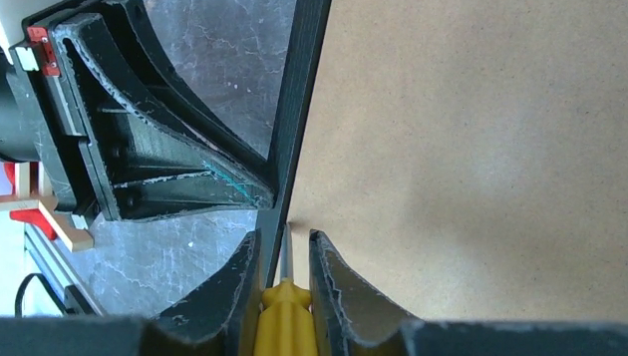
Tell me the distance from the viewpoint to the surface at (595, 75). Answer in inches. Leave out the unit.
5.4
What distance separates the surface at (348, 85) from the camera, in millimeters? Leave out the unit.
198
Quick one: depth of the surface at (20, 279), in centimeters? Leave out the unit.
69.5
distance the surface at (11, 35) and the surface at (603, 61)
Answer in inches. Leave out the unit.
8.2
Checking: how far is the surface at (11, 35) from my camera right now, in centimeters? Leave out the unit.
16.3
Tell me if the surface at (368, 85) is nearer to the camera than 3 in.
No.
